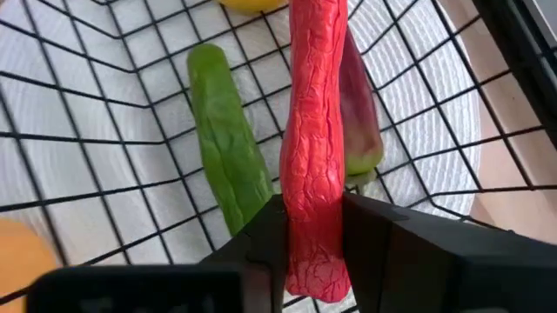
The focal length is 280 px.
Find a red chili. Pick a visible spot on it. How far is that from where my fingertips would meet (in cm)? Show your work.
Where the fingertips would meet: pixel (312, 204), depth: about 10.9 cm
Red chili: pixel (312, 153), depth: about 9.2 cm
Forward = object depth - fingertip depth = 9.2 - 10.9 = -1.7 cm
Right of the fingertips: about -0.2 cm
Down from the fingertips: about -2.0 cm
Distance = sqrt(forward^2 + right^2 + down^2) = sqrt((-1.7)^2 + (-0.2)^2 + (-2.0)^2) = 2.6 cm
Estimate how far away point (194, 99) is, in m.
0.175
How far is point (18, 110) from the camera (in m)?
0.202
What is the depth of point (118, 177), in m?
0.201
